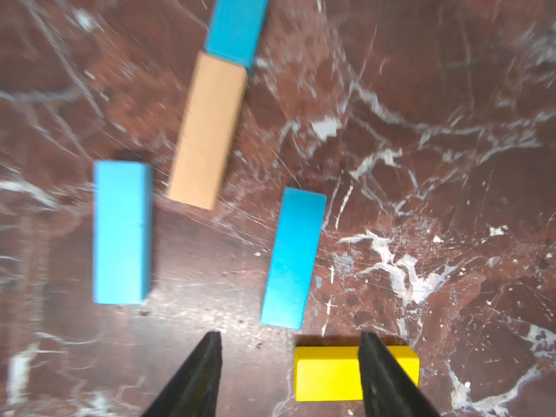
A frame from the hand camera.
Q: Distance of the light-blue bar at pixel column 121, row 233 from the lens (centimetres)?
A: 17.0 centimetres
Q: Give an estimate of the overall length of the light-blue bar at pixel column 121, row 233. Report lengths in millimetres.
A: 88 millimetres
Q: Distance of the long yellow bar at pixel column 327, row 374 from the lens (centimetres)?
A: 18.8 centimetres
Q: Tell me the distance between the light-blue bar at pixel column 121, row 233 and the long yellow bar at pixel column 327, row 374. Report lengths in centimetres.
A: 16.8 centimetres
